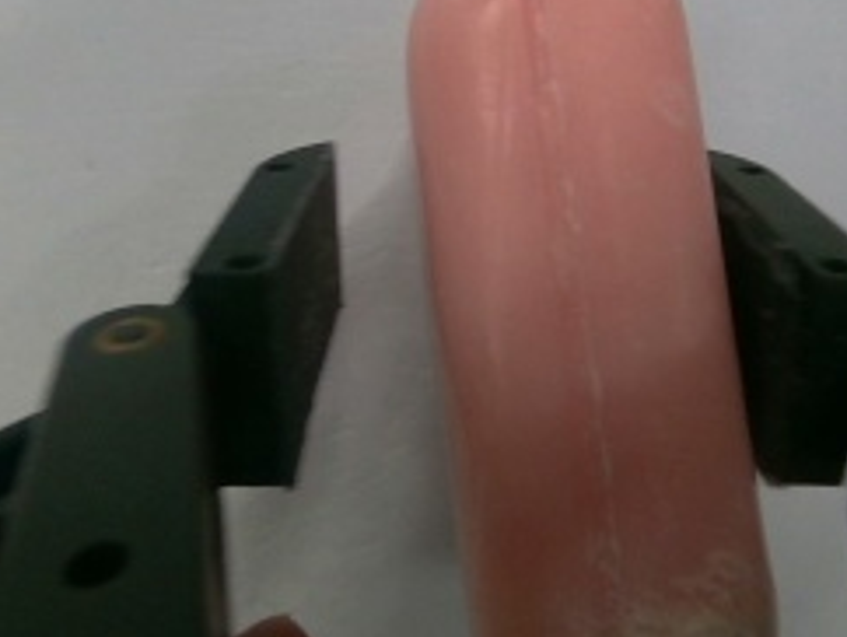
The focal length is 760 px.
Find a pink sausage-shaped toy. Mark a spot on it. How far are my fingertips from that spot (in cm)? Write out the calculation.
Where the fingertips would meet: at (492, 191), depth ~ 10.8 cm
Pink sausage-shaped toy: at (614, 558), depth ~ 6.3 cm
Ahead = object depth - fingertip depth = 6.3 - 10.8 = -4.5 cm
Right of the fingertips ~ 0.8 cm
Down from the fingertips ~ 3.2 cm
Straight-line distance = sqrt(ahead**2 + right**2 + down**2) = sqrt((-4.5)**2 + 0.8**2 + 3.2**2) = 5.6 cm
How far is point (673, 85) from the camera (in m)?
0.074
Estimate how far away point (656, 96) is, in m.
0.075
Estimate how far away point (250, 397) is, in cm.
7.7
